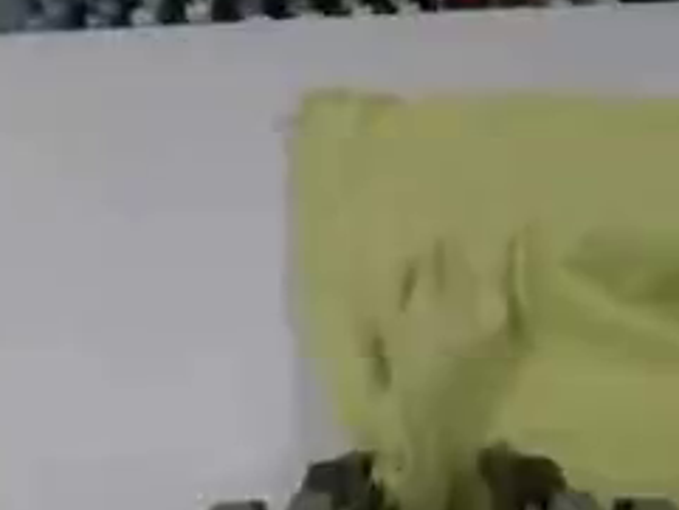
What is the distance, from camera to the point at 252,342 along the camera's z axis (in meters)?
0.305

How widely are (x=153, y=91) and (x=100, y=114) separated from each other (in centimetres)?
3.5

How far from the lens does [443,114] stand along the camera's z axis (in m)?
0.420

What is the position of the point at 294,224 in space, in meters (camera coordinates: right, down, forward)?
(-0.017, -0.012, 0.366)

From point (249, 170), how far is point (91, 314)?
11.2 cm

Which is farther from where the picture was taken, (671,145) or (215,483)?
(671,145)

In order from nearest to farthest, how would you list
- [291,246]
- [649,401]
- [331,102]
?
[649,401]
[291,246]
[331,102]

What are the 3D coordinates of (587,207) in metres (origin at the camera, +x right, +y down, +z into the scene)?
(0.097, -0.019, 0.359)

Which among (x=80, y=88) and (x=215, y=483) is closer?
(x=215, y=483)

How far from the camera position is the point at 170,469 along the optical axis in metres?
0.259

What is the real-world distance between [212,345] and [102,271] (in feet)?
0.211

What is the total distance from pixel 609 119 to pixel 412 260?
0.475ft

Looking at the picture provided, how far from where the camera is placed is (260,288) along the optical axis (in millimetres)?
331

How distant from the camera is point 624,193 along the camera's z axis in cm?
36.6

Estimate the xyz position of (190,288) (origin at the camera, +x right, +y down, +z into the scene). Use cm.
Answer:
(-5.3, 1.2, 33.3)

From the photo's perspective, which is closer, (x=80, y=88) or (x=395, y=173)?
(x=395, y=173)

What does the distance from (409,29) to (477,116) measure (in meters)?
0.151

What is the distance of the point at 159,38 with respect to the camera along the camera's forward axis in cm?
54.9

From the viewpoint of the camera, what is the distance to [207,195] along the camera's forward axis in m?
0.388

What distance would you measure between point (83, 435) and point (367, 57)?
12.06 inches

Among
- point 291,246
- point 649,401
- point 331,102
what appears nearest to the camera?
point 649,401

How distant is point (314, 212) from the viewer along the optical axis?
36.4 cm

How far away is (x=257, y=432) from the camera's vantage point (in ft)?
0.882
